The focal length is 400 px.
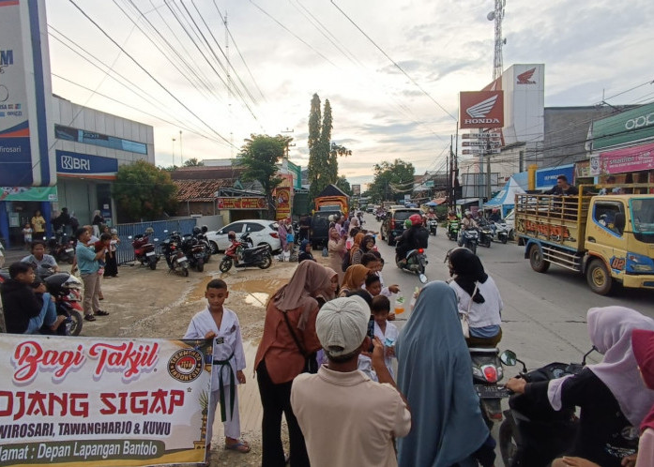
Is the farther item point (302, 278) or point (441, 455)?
point (302, 278)

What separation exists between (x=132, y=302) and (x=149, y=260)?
12.6 ft

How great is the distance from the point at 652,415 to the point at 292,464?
212cm

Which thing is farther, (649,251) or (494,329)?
(649,251)

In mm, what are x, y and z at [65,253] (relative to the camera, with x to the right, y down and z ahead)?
(-8415, 650, 12950)

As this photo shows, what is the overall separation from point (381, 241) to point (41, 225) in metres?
15.0

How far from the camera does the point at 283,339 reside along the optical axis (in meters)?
2.71

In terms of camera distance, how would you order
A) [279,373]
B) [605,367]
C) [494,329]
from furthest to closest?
1. [494,329]
2. [279,373]
3. [605,367]

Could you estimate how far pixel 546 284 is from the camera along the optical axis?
31.3 feet

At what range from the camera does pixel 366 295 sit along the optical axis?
345 cm

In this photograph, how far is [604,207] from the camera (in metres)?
8.31

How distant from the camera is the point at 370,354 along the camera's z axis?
225 cm

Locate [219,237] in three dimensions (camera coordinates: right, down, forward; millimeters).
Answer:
(-4251, 169, 15877)

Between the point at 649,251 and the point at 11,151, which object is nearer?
the point at 11,151

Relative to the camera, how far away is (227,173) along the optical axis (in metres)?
33.2

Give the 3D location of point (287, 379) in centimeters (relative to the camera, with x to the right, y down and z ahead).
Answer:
(-26, 97, 269)

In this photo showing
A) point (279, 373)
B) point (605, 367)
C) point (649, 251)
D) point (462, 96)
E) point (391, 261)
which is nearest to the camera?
point (605, 367)

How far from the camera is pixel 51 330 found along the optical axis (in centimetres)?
463

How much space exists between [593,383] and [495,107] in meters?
40.4

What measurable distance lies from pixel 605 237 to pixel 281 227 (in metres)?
9.96

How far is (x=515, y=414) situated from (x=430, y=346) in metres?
0.99

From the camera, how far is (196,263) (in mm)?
12112

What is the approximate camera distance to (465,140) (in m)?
43.3
